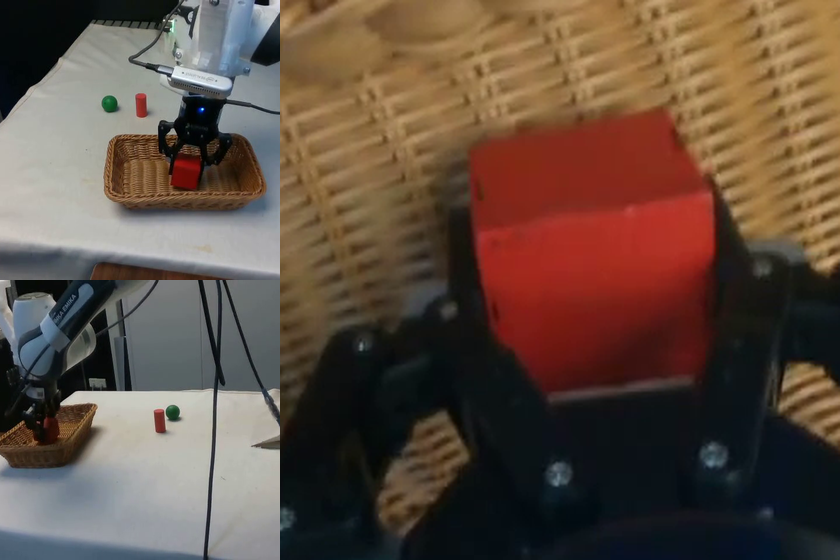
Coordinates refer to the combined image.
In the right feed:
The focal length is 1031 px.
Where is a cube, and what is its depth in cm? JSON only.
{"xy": [592, 251], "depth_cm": 19.7}
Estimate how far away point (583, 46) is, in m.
0.259
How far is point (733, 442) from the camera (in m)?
0.138
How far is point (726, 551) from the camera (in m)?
0.118
